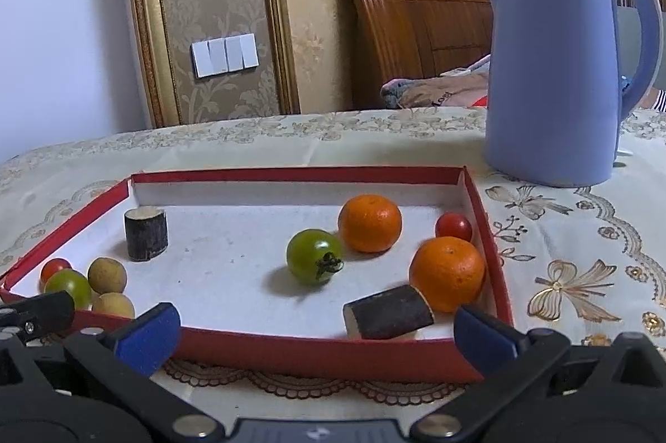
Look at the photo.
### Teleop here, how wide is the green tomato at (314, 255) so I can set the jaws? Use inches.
1.4 inches.

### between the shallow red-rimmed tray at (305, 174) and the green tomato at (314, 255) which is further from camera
The shallow red-rimmed tray.

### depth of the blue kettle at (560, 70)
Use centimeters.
31.6 centimeters.

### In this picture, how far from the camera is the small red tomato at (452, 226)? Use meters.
0.265 meters.

